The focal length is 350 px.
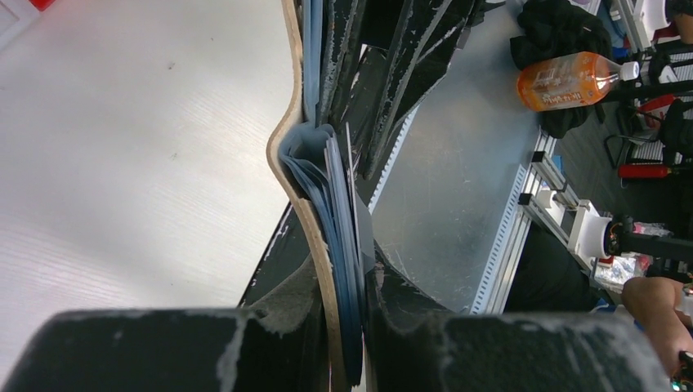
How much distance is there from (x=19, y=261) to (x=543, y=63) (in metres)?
0.87

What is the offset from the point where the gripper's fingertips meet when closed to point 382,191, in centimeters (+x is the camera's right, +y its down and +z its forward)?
(5.0, -2.7, 39.9)

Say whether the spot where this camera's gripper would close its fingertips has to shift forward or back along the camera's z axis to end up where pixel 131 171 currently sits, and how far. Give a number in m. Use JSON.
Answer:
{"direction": "forward", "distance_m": 0.199}

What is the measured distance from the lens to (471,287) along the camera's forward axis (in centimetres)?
70.8

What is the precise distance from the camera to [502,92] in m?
0.73

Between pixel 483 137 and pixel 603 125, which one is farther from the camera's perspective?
pixel 603 125

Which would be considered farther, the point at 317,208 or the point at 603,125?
the point at 603,125

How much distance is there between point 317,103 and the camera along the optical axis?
0.10 m

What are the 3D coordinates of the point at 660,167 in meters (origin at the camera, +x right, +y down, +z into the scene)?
(3.038, -0.289, 3.446)

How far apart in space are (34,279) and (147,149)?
0.15m

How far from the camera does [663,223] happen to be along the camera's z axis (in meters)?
4.42

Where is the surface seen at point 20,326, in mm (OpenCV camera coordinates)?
(-288, 112, 305)

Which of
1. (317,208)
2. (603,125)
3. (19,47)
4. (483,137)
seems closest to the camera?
(317,208)

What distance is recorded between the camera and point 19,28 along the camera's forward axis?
27.7 cm

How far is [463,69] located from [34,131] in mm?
622

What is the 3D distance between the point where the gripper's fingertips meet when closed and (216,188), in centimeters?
29.3

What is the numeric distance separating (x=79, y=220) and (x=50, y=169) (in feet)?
0.17

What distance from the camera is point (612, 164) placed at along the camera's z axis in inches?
140.46

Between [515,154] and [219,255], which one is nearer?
[219,255]

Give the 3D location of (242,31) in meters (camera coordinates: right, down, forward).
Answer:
(-0.126, -0.190, 0.404)

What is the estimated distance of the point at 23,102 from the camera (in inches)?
11.71

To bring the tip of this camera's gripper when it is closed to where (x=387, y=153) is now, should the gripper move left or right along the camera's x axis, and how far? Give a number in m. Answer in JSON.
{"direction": "right", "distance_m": 0.057}

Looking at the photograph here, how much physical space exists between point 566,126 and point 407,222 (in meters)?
0.54

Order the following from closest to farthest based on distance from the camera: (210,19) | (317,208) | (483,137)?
(317,208), (210,19), (483,137)

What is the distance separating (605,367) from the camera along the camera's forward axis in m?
0.03

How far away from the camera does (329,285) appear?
0.09 meters

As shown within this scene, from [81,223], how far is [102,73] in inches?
5.59
